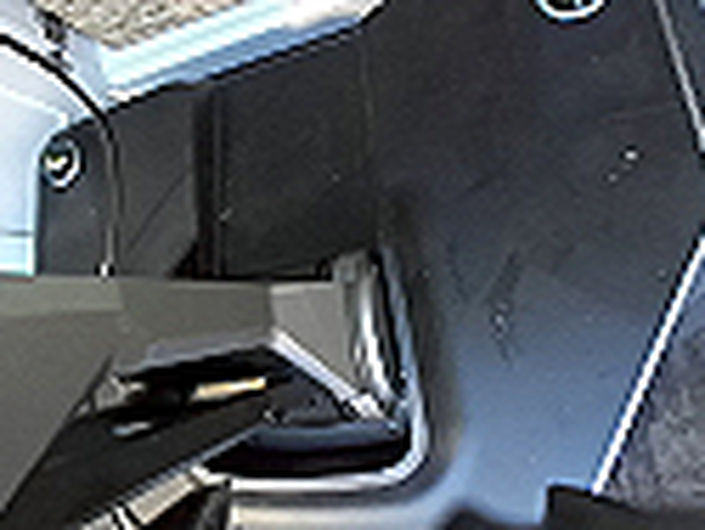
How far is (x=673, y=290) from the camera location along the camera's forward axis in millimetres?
355

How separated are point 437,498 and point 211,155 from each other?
15.41 inches

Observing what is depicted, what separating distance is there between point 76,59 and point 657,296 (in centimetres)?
79.8

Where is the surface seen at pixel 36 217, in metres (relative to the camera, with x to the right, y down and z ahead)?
(-0.372, -0.057, 0.548)

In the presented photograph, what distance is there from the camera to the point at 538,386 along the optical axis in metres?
0.368

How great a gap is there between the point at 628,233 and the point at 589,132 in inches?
3.24

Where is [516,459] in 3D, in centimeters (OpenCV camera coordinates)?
(11.6, 14.0, 36.3)

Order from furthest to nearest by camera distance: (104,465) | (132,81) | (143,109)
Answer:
(132,81), (143,109), (104,465)

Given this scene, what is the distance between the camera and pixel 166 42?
751mm

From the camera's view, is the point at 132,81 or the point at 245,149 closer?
the point at 245,149

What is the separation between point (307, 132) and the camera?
501 mm

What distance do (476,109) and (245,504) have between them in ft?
1.264

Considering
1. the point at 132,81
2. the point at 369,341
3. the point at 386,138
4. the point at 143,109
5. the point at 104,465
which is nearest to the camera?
the point at 104,465

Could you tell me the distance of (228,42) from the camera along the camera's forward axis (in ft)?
2.400

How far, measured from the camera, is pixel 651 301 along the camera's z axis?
14.06 inches

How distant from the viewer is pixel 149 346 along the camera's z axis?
167 mm

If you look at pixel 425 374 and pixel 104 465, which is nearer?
pixel 104 465

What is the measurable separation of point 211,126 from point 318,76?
12.8cm

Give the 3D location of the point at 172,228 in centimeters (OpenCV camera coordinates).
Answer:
(-18.5, -3.8, 48.9)

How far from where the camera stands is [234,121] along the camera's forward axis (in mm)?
537

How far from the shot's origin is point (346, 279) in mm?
338

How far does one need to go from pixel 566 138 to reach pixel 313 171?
22.3 centimetres

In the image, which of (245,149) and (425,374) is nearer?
(425,374)
